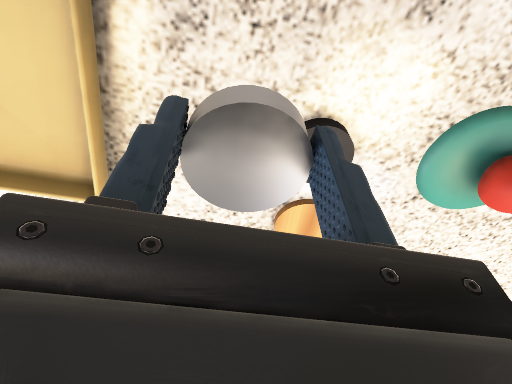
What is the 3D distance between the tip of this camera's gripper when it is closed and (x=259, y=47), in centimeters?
10.5

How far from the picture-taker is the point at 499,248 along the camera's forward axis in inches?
14.95

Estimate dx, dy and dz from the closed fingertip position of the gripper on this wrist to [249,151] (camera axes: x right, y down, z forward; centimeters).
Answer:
(0.0, 1.2, -1.3)

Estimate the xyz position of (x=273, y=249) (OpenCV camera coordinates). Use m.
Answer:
(0.004, 0.012, 0.065)

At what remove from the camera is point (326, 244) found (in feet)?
0.23

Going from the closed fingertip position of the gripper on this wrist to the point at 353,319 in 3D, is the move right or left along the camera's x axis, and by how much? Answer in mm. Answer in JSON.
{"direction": "right", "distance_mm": 21}

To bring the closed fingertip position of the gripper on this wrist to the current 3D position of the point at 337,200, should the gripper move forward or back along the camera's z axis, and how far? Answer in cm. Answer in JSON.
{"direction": "back", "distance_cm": 4.0}

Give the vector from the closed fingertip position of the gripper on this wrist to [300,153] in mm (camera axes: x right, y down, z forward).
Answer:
(23, 13, -12)

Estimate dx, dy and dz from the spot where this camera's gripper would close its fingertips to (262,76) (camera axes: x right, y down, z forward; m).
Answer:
(0.008, -0.059, 0.088)

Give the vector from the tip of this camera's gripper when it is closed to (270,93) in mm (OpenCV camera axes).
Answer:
(9, -13, -16)

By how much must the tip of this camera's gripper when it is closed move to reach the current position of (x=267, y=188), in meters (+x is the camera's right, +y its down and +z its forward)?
(0.008, 0.028, 0.001)

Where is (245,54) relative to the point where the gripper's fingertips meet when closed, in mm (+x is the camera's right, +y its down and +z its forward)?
(-5, -71, 77)

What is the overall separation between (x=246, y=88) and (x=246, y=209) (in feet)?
0.20

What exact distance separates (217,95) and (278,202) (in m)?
0.06

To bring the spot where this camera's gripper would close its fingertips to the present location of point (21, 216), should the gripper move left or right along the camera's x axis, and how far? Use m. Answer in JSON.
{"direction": "left", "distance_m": 0.041}

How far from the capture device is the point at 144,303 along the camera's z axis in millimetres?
52

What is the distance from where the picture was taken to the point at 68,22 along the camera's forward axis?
8.16 inches

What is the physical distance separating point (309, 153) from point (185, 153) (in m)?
0.06

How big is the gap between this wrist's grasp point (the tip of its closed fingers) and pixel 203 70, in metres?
0.11

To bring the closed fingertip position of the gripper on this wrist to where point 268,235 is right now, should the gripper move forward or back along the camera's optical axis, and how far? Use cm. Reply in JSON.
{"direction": "back", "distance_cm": 8.2}
